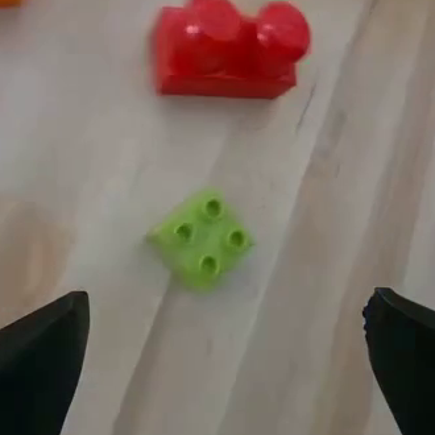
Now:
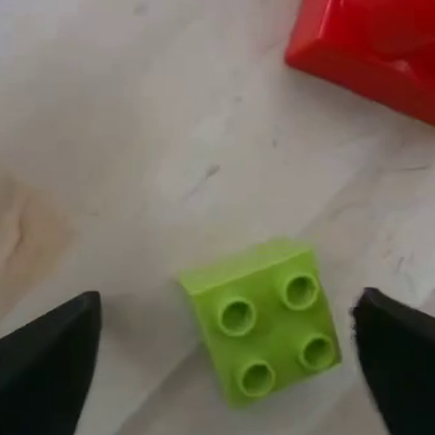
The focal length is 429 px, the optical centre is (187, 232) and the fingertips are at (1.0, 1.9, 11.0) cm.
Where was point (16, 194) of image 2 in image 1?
[36, 218]
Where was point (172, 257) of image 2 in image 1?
[136, 223]
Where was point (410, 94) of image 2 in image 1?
[233, 87]
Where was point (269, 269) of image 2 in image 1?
[193, 204]
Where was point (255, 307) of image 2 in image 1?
[193, 224]
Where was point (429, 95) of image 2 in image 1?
[243, 84]
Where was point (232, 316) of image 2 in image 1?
[182, 234]
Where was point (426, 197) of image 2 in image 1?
[270, 139]
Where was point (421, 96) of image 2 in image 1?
[239, 86]
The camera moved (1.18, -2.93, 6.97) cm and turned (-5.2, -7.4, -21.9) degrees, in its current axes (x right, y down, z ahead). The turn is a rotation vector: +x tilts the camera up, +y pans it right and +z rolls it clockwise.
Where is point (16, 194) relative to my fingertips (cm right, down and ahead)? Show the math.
Same point in image 1: (36, 218)
Lens distortion: small
With the camera's turn undone = (36, 218) rotated by (5.2, 7.4, 21.9) degrees = (116, 137)
Shift in x = 116 - 16 = 100 px
Pixels from centre = 116 - 187 = -71 px
Depth = (focal length × move right - pixels from centre × move ahead) / shift = (429 × 1.18 - (-71) × 6.97) / 100 = (506.22 - (-494.87)) / 100 = 1001.09 / 100 = 10.0 cm
Right of the camera = (x - centre x) × depth / focal length = (16 - 187) × 10.0 / 429 = -4.0 cm
Down from the camera = (y - centre y) × depth / focal length = (194 - 232) × 10.0 / 429 = -0.9 cm
Offset = (right, down, depth) - fingertips = (-4.0, -0.9, 10.0) - (1.0, 1.9, 11.0) = (-5.0, -2.8, -1.0) cm
Is that point where the fingertips would close? no
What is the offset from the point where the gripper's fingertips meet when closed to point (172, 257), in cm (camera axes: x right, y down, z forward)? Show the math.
Same point in image 1: (136, 223)
Lens distortion: small
With the camera's turn undone = (136, 223) rotated by (5.2, 7.4, 21.9) degrees = (205, 177)
Shift in y = 177 - 257 = -80 px
Pixels from centre = 177 - 232 = -55 px
Depth = (focal length × move down - pixels from centre × move ahead) / shift = (429 × (-2.93) - (-55) × 6.97) / (-80) = (-1256.97 - (-383.35)) / (-80) = -873.62 / (-80) = 10.9 cm
Right of the camera = (x - centre x) × depth / focal length = (172 - 187) × 10.9 / 429 = -0.4 cm
Down from the camera = (y - centre y) × depth / focal length = (257 - 232) × 10.9 / 429 = 0.6 cm
Offset = (right, down, depth) - fingertips = (-0.4, 0.6, 10.9) - (1.0, 1.9, 11.0) = (-1.4, -1.3, -0.1) cm
Is that point where the fingertips would close? maybe
